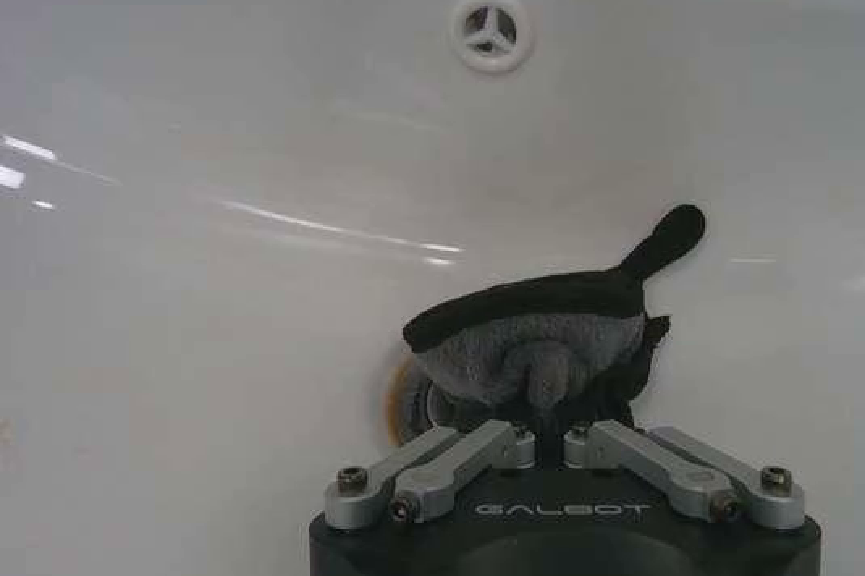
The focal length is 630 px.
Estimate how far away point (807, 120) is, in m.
0.22
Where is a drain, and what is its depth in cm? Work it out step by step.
Position in the image: (490, 33)
Endpoints: (451, 31), (531, 31)
Apparent span = 531 - 451 = 80 px
Actual span ≈ 2.8 cm
Distance from the camera = focal length * actual span / apparent span = 630 * 2.8 / 80 = 22.1 cm
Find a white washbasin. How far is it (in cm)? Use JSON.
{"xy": [256, 159], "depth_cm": 25.6}
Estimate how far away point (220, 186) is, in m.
0.26
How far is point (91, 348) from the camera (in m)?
0.25
